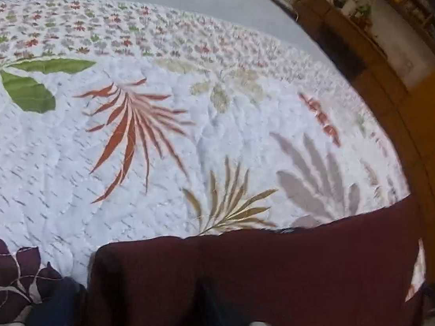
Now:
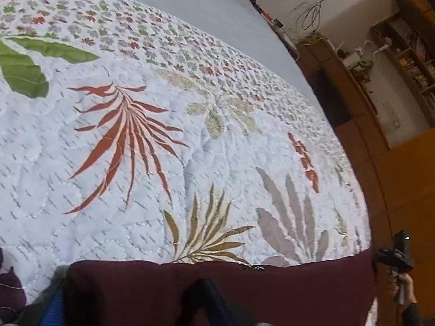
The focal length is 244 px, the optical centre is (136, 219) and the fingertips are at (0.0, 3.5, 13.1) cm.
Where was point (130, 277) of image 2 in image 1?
[155, 255]
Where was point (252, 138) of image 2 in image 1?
[261, 105]
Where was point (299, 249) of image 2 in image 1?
[329, 206]
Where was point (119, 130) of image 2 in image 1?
[127, 123]
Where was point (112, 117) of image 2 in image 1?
[119, 113]
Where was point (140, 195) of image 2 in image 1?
[158, 178]
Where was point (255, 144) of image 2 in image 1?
[266, 110]
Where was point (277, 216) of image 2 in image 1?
[301, 176]
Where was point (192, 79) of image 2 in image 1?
[189, 61]
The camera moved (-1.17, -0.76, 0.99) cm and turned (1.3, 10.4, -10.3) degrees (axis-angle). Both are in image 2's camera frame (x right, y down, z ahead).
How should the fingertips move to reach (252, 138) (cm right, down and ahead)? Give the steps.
Same point in image 1: (261, 105)
Lens distortion: too large to triangulate
Estimated depth ≈ 22.5 cm
Right of the camera ≈ 12.1 cm
Down from the camera ≈ -8.4 cm
From the fingertips = (right, down, depth) − fingertips = (12.1, -8.4, 22.5) − (0.0, 3.5, 13.1) = (12.1, -11.9, 9.4) cm
Is that point where the fingertips would close? no
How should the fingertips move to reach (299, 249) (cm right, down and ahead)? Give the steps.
Same point in image 1: (329, 206)
Lens distortion: too large to triangulate
Estimated depth ≈ 20.4 cm
Right of the camera ≈ 16.3 cm
Down from the camera ≈ 3.0 cm
From the fingertips = (right, down, depth) − fingertips = (16.3, 3.0, 20.4) − (0.0, 3.5, 13.1) = (16.3, -0.5, 7.3) cm
Is that point where the fingertips would close? no
